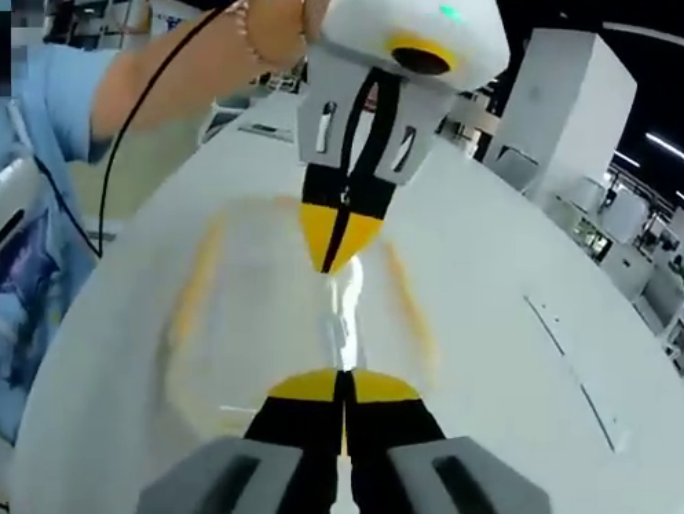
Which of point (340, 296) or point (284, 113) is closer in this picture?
point (340, 296)

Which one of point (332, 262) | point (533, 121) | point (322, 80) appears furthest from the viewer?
point (533, 121)

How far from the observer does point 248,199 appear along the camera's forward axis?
15.56 inches

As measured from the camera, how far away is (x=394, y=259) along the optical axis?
37.9 centimetres

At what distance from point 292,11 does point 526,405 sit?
0.403 metres

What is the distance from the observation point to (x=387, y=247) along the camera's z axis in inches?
15.71

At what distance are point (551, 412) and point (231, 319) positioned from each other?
34.0cm

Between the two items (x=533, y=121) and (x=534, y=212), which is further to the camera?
(x=533, y=121)

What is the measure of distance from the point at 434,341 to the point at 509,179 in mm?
1739

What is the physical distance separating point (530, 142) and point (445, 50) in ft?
11.137

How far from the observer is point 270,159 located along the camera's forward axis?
1.780 ft

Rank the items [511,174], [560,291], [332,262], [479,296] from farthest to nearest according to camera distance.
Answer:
[511,174] > [560,291] > [479,296] > [332,262]

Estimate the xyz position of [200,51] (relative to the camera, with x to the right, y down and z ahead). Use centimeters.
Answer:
(-11.8, -16.7, 17.4)

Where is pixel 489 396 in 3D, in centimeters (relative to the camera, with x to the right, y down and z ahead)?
(14.0, 13.6, 23.2)

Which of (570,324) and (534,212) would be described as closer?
(570,324)

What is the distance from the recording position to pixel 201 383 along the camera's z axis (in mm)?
176

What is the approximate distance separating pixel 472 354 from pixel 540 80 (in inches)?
144.11

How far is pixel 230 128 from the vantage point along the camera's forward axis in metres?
0.653

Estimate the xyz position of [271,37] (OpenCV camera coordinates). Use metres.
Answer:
(-0.053, -0.161, 0.167)

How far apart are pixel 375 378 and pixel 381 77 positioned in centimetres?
15.1

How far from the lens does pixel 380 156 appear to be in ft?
0.502

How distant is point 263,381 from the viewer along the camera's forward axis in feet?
0.642

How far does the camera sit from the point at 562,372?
0.275 meters
